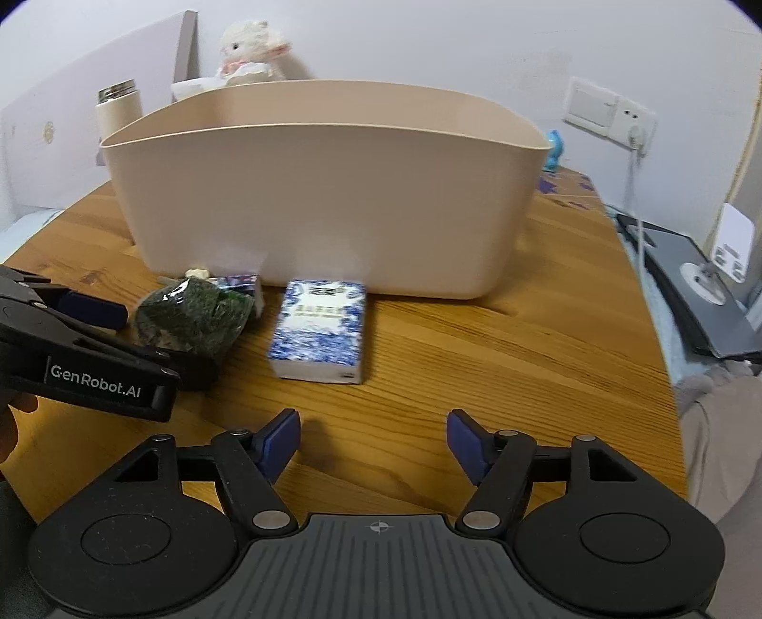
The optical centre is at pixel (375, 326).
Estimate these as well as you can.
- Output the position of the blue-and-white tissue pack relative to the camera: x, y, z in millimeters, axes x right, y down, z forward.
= (-32, 5, 180)
